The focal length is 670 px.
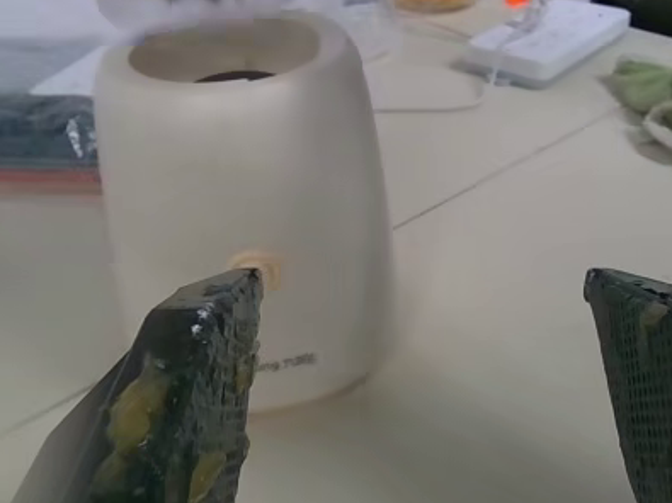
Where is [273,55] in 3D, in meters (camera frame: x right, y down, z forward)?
(-0.028, -0.087, 0.296)

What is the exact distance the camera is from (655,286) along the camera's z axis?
3.45 inches

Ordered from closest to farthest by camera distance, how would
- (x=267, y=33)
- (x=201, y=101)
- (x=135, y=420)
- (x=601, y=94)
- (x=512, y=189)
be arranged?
(x=135, y=420) < (x=201, y=101) < (x=267, y=33) < (x=512, y=189) < (x=601, y=94)

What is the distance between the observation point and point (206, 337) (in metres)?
0.074

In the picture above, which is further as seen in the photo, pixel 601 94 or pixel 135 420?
pixel 601 94

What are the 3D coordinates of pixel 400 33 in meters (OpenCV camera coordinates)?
(0.067, -0.228, 0.693)

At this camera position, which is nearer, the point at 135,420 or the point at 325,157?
the point at 135,420

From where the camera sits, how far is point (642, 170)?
45.4 centimetres

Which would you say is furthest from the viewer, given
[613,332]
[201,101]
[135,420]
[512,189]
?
[512,189]

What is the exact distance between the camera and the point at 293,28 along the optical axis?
0.293m

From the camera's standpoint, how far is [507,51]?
574mm

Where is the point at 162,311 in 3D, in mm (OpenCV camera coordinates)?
(-20, 7, 79)

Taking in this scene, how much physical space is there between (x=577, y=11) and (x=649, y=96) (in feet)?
0.665

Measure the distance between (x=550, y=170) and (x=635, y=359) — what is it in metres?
0.398

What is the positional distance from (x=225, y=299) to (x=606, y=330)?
2.10 inches

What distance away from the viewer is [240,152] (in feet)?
0.793

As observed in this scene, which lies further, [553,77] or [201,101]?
[553,77]

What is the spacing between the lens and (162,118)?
9.49 inches

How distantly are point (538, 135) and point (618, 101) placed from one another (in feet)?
0.314

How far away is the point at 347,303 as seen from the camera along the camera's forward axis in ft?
0.944

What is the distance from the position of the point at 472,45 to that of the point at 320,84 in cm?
38.6

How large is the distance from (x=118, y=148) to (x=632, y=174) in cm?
34.4

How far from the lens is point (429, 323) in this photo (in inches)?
13.42
